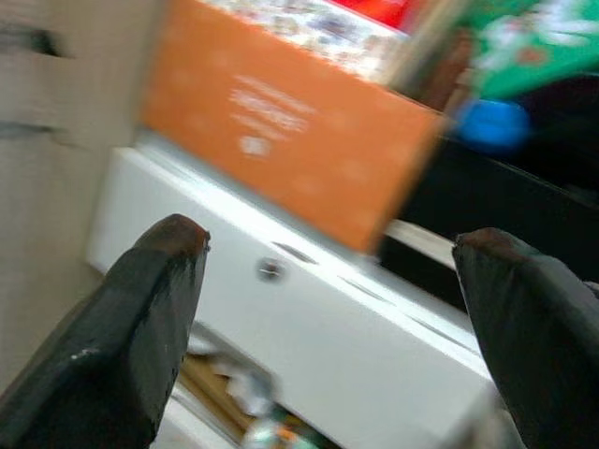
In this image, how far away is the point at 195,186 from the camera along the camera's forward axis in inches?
15.65

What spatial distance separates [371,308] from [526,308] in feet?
0.919

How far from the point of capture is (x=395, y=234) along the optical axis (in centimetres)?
33.8

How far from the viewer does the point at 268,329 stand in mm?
384

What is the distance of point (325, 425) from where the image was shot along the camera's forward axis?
15.11 inches

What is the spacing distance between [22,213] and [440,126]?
1.194 feet

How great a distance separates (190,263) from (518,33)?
0.416 meters

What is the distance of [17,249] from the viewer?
1.128ft

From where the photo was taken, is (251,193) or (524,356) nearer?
(524,356)

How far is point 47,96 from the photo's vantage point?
29.8 cm

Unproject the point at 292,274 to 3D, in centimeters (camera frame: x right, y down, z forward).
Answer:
(-0.9, 5.0, 36.2)

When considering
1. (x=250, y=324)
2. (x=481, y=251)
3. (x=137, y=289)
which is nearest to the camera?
(x=137, y=289)

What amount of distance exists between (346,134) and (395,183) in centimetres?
6.0

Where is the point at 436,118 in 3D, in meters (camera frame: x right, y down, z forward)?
(0.109, -0.084, 0.307)

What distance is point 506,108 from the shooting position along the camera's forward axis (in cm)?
27.8

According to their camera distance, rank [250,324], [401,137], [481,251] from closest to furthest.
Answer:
1. [481,251]
2. [401,137]
3. [250,324]

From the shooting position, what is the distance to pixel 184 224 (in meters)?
0.090

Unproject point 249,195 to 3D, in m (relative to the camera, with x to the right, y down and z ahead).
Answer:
(-0.053, -0.027, 0.384)

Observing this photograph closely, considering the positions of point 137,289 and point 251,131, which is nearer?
point 137,289

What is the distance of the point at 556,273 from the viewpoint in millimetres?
69

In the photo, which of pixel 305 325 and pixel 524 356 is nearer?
pixel 524 356

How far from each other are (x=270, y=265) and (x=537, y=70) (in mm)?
311

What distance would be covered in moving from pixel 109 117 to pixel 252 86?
0.152 meters
